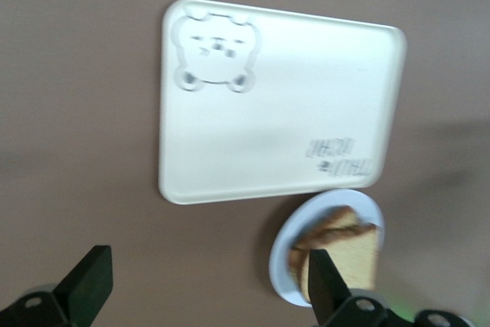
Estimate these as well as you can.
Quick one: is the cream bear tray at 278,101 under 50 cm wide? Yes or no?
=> yes
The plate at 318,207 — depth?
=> 53.2 cm
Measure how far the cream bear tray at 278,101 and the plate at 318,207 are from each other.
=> 18.5 cm
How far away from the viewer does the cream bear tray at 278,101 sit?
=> 48.5 cm
